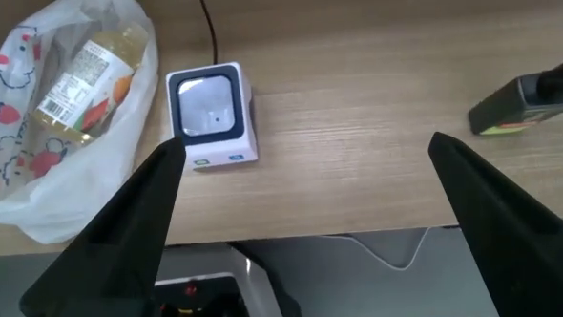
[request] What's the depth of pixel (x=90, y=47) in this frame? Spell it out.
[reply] forty centimetres
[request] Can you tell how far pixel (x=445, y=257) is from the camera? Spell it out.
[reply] one hundred seven centimetres
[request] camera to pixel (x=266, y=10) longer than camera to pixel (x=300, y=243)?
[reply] no
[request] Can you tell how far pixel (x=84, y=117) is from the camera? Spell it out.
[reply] forty centimetres
